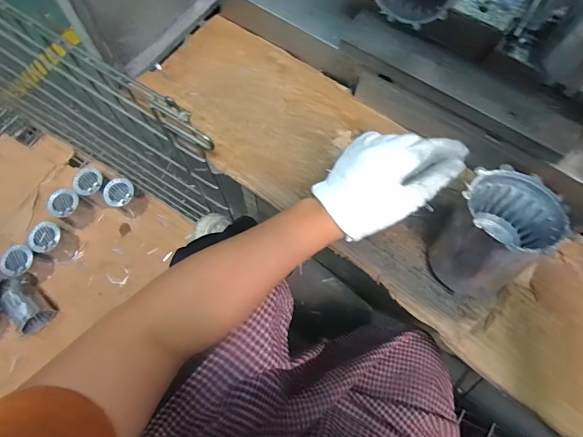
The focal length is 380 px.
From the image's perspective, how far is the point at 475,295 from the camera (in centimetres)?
44.6

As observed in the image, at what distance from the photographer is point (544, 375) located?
16.73 inches

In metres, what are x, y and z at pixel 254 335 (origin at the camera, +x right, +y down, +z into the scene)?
(-0.041, 0.129, 0.419)

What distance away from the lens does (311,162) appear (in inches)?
19.92

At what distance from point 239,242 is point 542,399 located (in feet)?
1.194

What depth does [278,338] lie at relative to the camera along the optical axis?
1.504 ft

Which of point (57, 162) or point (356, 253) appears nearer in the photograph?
point (356, 253)

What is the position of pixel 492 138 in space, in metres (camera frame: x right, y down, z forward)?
(0.239, -0.095, 0.465)

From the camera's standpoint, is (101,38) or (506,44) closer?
(506,44)

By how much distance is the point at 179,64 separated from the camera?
22.48 inches

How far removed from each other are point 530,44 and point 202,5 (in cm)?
48.0

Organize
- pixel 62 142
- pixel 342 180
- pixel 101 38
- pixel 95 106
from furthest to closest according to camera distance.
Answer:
pixel 62 142 → pixel 95 106 → pixel 101 38 → pixel 342 180

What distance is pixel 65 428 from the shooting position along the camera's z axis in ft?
0.788

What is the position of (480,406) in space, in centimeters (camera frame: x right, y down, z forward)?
(54.3, 54.3, 112.6)

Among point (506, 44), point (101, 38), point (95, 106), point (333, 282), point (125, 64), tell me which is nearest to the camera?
point (506, 44)

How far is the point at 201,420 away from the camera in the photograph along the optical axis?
0.399m

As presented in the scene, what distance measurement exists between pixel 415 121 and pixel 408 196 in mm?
184

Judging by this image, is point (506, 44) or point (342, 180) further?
point (506, 44)

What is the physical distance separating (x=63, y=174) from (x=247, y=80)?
922 mm

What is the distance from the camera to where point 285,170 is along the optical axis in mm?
499

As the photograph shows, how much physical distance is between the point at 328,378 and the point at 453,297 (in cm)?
21.0

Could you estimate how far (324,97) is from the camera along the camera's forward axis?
0.548 meters

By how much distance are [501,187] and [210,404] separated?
38.1 centimetres
